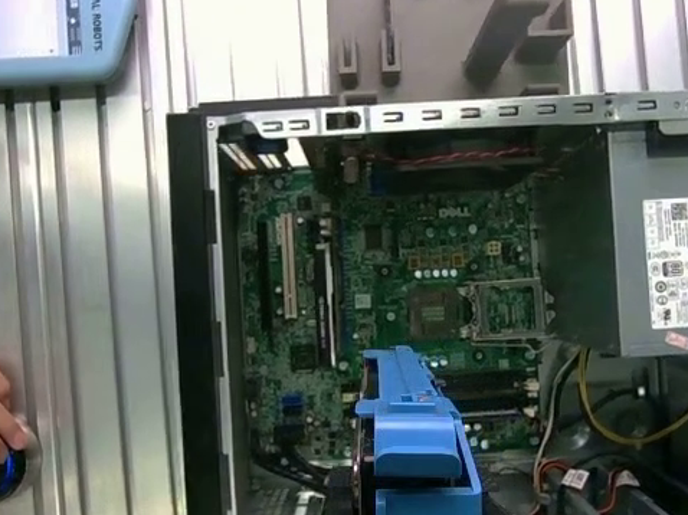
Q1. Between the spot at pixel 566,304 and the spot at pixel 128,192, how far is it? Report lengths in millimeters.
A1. 375 mm.

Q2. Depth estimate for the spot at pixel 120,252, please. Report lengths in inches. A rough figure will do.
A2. 20 in.

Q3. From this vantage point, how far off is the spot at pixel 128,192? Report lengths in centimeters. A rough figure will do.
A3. 51 cm.

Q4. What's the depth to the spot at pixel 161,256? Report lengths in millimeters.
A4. 503 mm.

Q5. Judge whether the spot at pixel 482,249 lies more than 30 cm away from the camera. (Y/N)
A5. Y.

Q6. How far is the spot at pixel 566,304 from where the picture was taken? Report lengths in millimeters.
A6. 418 mm.

